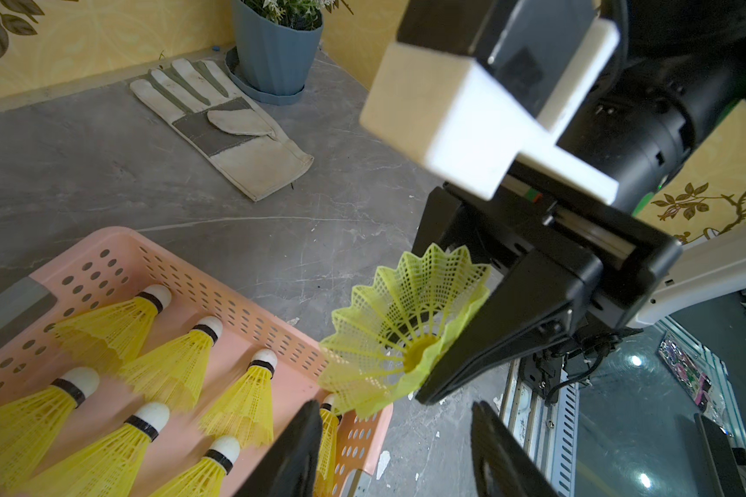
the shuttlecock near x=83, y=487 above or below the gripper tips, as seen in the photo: below
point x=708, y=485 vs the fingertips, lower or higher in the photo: lower
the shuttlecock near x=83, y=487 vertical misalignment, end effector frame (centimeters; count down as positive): 13.8
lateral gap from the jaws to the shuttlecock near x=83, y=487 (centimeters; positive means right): -21.2
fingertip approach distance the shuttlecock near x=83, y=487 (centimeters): 4.8
